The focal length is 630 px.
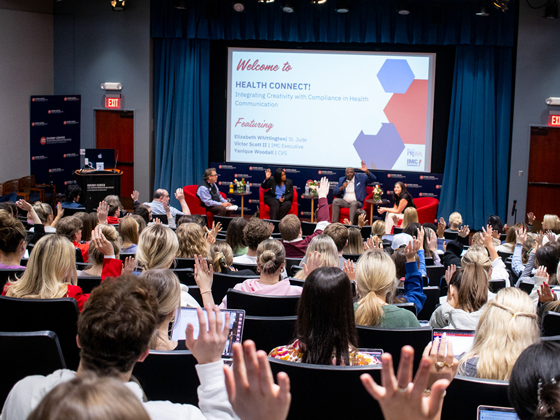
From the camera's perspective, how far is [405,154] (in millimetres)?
11242

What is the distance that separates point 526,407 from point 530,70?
33.1 ft

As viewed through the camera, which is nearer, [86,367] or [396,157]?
[86,367]

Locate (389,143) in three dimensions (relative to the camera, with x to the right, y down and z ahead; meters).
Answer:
(2.00, -1.20, 11.28)

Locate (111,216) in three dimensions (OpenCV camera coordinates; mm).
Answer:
(-1816, 69, 6861)

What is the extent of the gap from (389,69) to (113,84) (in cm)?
513

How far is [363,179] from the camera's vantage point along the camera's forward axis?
35.4ft

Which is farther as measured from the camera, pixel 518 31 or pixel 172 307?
pixel 518 31

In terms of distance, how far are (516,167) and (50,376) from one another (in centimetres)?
1026

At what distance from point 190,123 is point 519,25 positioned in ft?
20.0

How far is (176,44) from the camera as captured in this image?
11710 mm

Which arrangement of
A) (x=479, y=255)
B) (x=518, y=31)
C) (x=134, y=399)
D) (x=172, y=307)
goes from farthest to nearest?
(x=518, y=31)
(x=479, y=255)
(x=172, y=307)
(x=134, y=399)

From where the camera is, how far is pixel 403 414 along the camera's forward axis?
118cm

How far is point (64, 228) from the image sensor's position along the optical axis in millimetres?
4980

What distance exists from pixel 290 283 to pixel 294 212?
7.23m

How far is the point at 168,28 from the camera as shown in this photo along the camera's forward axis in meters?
11.6

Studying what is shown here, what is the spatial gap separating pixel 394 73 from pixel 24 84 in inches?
264

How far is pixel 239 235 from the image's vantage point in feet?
17.7

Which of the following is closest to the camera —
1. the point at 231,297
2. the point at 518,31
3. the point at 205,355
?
the point at 205,355

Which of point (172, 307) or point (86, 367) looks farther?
point (172, 307)

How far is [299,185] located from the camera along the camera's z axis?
11.6 meters

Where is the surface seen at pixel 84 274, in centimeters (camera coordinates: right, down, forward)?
(-125, 41, 410)

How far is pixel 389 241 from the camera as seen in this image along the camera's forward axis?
6792 millimetres
